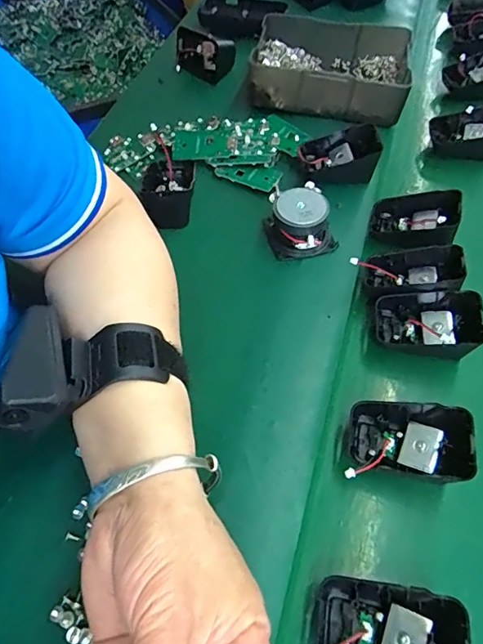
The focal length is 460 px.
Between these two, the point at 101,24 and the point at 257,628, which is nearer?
the point at 257,628

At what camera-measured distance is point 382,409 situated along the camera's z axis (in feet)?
0.965

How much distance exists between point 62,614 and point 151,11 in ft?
3.999

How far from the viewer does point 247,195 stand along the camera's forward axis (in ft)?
1.372

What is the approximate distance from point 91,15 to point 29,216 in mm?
1026

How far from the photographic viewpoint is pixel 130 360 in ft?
0.773

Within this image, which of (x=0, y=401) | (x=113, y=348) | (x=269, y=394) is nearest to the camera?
(x=0, y=401)

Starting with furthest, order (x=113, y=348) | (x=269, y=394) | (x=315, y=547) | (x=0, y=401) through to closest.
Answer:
(x=269, y=394)
(x=315, y=547)
(x=113, y=348)
(x=0, y=401)

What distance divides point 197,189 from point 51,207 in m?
0.180

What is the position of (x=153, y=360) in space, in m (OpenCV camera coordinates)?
(-0.047, 0.020, 0.241)

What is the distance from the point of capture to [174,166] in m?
0.425

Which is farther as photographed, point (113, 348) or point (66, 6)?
point (66, 6)

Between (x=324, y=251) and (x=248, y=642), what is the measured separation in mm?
280

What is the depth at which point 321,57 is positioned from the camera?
518 mm

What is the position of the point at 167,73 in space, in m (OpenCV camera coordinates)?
(-0.086, -0.288, 0.521)

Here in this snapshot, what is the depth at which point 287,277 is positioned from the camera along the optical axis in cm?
36.7

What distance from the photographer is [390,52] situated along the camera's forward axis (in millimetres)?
499

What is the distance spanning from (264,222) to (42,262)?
0.618 feet

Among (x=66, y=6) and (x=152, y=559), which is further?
(x=66, y=6)

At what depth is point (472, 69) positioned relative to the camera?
19.83 inches

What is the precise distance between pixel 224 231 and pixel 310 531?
0.796 feet

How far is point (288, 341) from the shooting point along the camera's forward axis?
0.335 metres

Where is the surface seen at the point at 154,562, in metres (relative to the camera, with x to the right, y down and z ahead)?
(-0.033, 0.091, 0.176)
